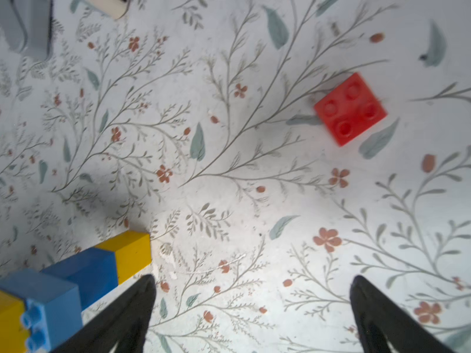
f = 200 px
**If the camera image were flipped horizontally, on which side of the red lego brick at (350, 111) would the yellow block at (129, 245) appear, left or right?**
Right.

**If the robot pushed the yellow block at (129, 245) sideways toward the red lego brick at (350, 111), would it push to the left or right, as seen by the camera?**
Right.

